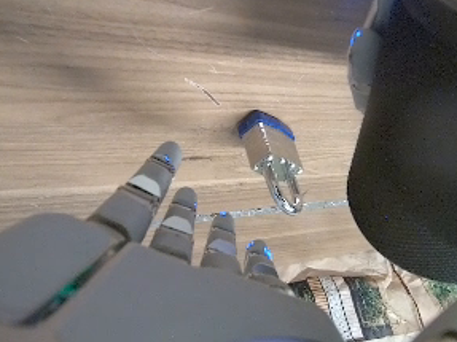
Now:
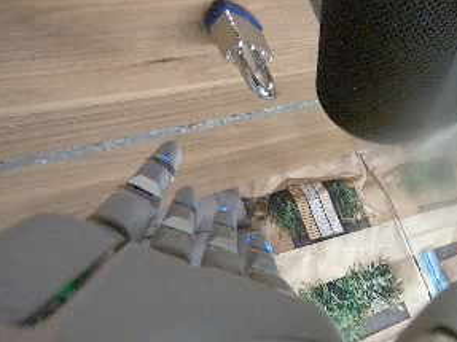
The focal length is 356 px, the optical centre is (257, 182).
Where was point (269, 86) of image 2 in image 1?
[296, 201]
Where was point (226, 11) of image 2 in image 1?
[260, 124]
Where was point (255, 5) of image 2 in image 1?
[290, 117]
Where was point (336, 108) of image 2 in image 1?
moved
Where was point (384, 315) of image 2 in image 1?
out of view
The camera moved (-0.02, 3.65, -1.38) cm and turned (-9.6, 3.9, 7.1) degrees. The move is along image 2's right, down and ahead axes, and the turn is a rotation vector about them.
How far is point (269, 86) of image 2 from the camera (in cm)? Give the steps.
Same point in image 1: (296, 201)
Lens distortion: small, but non-square pixels can throw off triangulation
Estimated depth ≈ 28.6 cm
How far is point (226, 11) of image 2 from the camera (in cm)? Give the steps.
Same point in image 1: (260, 124)
Lens distortion: small, but non-square pixels can throw off triangulation
Estimated depth ≈ 27.5 cm
